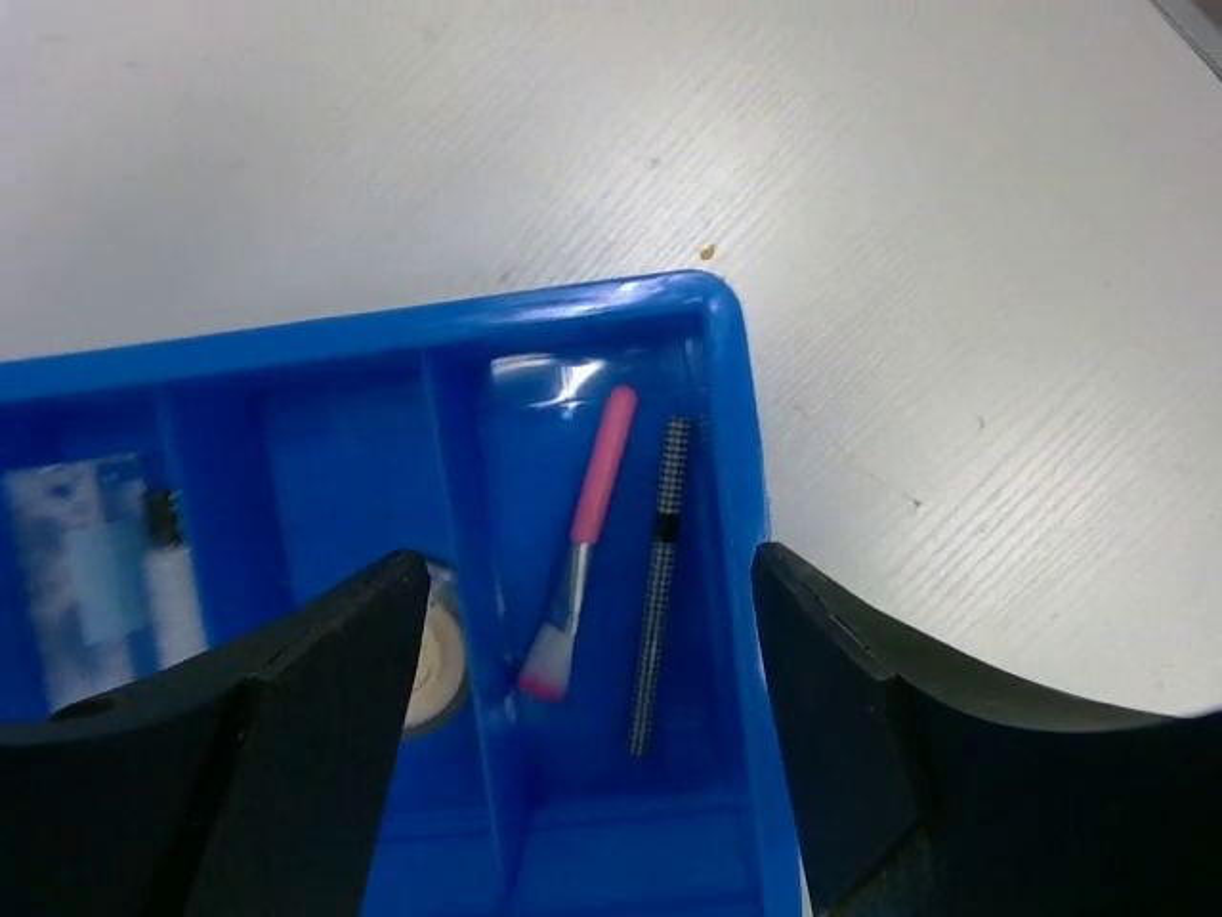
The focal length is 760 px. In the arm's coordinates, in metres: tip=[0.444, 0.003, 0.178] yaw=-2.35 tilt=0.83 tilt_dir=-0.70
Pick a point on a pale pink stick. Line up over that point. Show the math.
Pale pink stick: at (621, 405)
Spot straight below the gripper: (633, 499)
Offset right in the picture ≈ -0.003 m
Offset up in the picture ≈ 0.034 m
Picture right, in the arm's axes = (cos(yaw), sin(yaw)) = (cos(-2.35), sin(-2.35)) = (-0.703, -0.711)
Picture up, in the arm's axes = (-sin(yaw), cos(yaw)) = (0.711, -0.703)
Move = offset right × picture right + offset up × picture up = -0.003 × (-0.703, -0.711) + 0.034 × (0.711, -0.703) = (0.026, -0.022) m
New position = tip + move = (0.444, 0.003) + (0.026, -0.022) = (0.470, -0.019) m
Distance to move = √(0.026² + (-0.022)²) = 0.034 m
Lined up to begin with (within 0.02 m)? 0.034 ≥ 0.02, so no
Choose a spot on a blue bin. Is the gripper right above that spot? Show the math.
Blue bin: at (316, 447)
Spot straight below the gripper: (633, 499)
Offset right in the picture ≈ -0.118 m
Offset up in the picture ≈ 0.020 m
Picture right, in the arm's axes = (cos(yaw), sin(yaw)) = (cos(-2.35), sin(-2.35)) = (-0.703, -0.711)
Picture up, in the arm's axes = (-sin(yaw), cos(yaw)) = (0.711, -0.703)
Move = offset right × picture right + offset up × picture up = -0.118 × (-0.703, -0.711) + 0.020 × (0.711, -0.703) = (0.097, 0.070) m
New position = tip + move = (0.444, 0.003) + (0.097, 0.070) = (0.541, 0.073) m
Distance to move = √(0.097² + 0.070²) = 0.120 m
Lined up (within 0.02 m)? 0.120 ≥ 0.02, so no
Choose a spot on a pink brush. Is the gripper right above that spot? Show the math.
Pink brush: at (548, 660)
Spot straight below the gripper: (633, 499)
Offset right in the picture ≈ -0.032 m
Offset up in the picture ≈ -0.060 m
Picture right, in the arm's axes = (cos(yaw), sin(yaw)) = (cos(-2.35), sin(-2.35)) = (-0.703, -0.711)
Picture up, in the arm's axes = (-sin(yaw), cos(yaw)) = (0.711, -0.703)
Move = offset right × picture right + offset up × picture up = -0.032 × (-0.703, -0.711) + (-0.060) × (0.711, -0.703) = (-0.020, 0.065) m
New position = tip + move = (0.444, 0.003) + (-0.020, 0.065) = (0.424, 0.068) m
Distance to move = √((-0.020)² + 0.065²) = 0.068 m
Lined up (within 0.02 m)? 0.068 ≥ 0.02, so no
